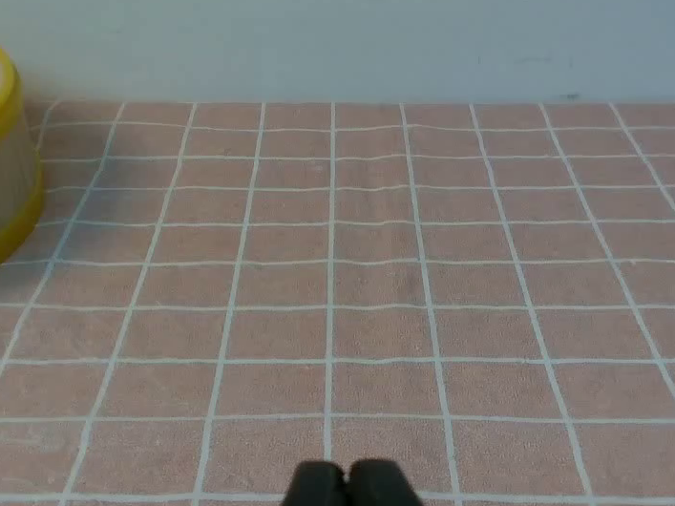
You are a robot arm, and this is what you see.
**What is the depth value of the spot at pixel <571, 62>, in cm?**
Around 60.0 cm.

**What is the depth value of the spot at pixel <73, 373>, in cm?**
Around 36.4 cm.

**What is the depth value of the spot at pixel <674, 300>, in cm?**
Around 40.9 cm.

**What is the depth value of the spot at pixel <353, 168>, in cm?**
Around 52.8 cm.

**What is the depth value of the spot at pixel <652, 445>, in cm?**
Around 32.8 cm.

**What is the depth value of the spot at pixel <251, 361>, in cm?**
Around 37.1 cm.

